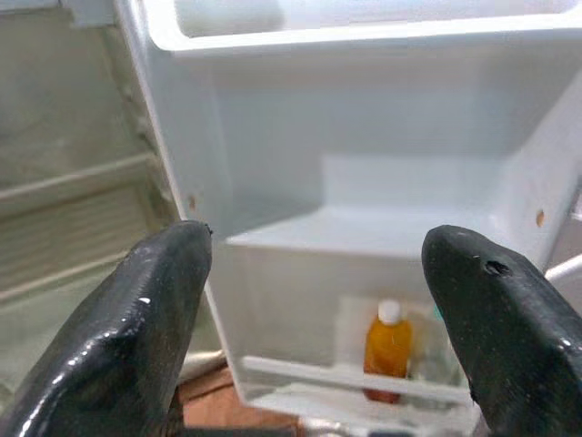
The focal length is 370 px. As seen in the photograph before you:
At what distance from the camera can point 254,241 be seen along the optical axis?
43.4cm

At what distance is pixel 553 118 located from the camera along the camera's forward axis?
12.77 inches

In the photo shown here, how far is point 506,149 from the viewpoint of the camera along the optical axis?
36.9 centimetres

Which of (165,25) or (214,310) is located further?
(214,310)

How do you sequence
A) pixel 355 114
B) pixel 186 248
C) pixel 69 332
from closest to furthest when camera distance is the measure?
pixel 69 332 → pixel 186 248 → pixel 355 114

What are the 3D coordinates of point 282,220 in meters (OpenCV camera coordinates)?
(-0.014, 0.003, 0.455)

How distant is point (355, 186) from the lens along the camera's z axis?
44.1cm

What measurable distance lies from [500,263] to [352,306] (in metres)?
0.49

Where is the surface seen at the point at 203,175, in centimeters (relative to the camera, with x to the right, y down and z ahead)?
(-10.6, -5.0, 43.6)

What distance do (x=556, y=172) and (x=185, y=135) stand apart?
35.9 centimetres

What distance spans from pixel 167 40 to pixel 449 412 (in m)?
0.61

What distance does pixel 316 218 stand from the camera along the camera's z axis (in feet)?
1.48

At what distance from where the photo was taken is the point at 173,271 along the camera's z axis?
73 millimetres

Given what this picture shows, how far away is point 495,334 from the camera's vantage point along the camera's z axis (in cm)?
7.1

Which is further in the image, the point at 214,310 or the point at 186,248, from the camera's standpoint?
the point at 214,310

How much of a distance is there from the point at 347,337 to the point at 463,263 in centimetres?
53.8

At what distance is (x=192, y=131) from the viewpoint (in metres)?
0.41

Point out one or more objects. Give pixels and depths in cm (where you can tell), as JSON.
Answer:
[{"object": "orange bottle", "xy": [387, 350], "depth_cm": 54.4}, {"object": "lowest door shelf", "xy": [355, 378]}]
